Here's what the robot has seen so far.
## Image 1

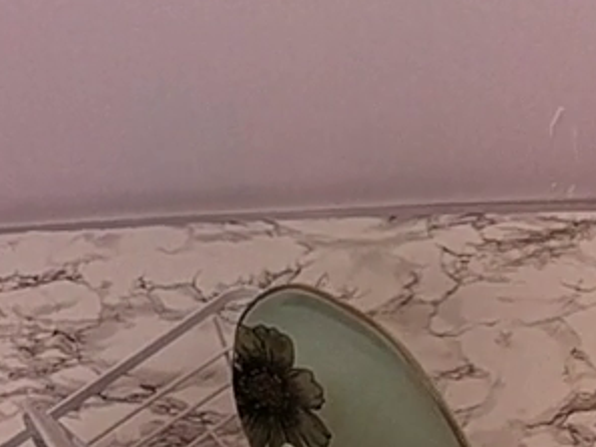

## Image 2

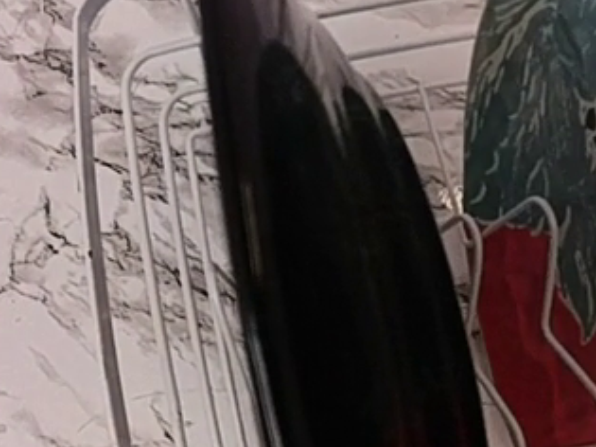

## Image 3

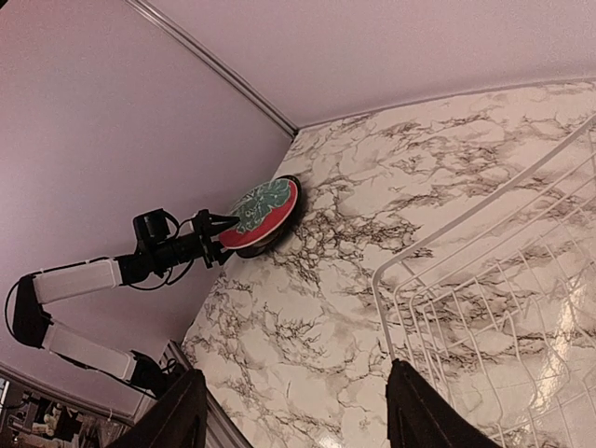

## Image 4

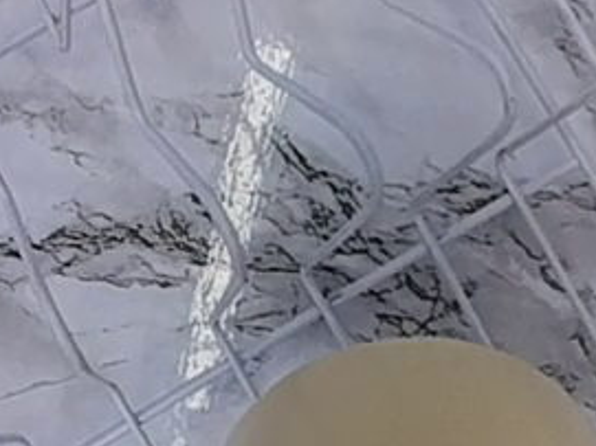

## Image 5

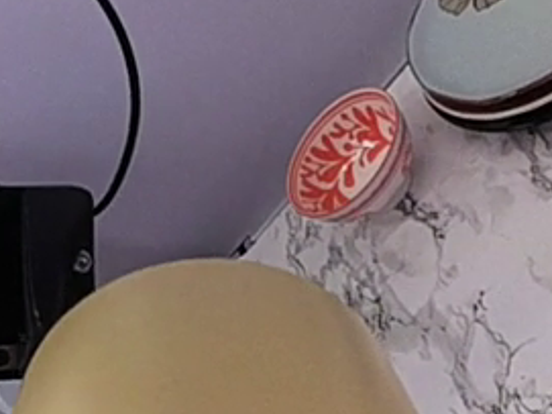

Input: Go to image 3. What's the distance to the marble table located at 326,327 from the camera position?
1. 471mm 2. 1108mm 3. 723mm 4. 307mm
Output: 1
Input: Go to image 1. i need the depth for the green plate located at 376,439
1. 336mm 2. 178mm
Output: 1
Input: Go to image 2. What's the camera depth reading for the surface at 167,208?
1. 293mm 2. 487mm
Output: 1
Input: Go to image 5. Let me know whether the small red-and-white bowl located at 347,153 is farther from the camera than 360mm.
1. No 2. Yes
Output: 2
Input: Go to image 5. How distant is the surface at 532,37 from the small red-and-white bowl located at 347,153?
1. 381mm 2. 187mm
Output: 2
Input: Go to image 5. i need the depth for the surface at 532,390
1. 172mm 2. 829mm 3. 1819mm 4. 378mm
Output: 4
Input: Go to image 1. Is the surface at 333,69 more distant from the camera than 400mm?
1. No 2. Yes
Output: 2
